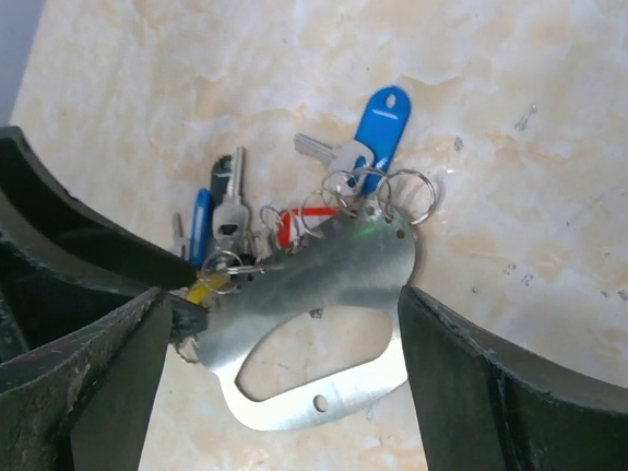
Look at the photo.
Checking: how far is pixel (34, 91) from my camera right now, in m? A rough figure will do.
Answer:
0.48 m
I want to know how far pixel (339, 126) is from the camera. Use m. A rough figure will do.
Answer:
0.23 m
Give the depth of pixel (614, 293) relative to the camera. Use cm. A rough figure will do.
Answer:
15 cm
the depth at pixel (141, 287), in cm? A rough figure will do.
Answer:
21 cm
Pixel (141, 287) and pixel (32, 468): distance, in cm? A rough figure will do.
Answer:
15 cm
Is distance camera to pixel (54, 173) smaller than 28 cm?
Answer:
no
